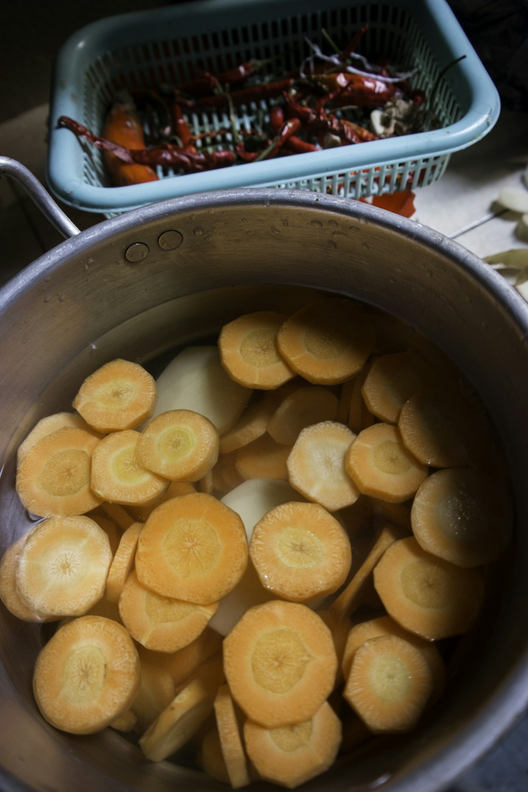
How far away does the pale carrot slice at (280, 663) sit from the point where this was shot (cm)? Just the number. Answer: 24.2
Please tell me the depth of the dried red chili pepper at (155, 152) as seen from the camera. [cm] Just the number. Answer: 41.2
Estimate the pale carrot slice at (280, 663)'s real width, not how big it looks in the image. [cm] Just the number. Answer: 4.1
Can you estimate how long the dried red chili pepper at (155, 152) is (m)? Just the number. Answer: 0.101
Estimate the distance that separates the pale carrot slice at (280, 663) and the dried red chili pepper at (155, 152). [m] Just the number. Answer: 0.287
